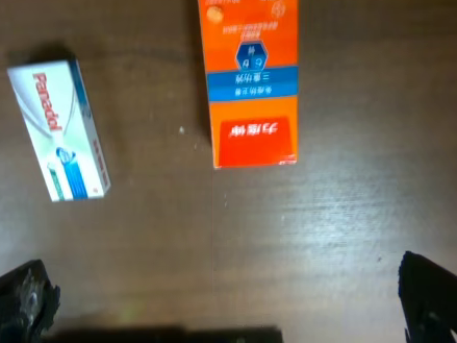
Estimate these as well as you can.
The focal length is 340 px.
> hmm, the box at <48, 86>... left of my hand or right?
Left.
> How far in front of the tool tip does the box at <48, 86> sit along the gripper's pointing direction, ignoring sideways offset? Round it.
Something like 20 cm.
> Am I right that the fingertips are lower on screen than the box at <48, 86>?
Yes.
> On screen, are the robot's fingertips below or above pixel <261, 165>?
The robot's fingertips appear below pixel <261, 165> in the photo.
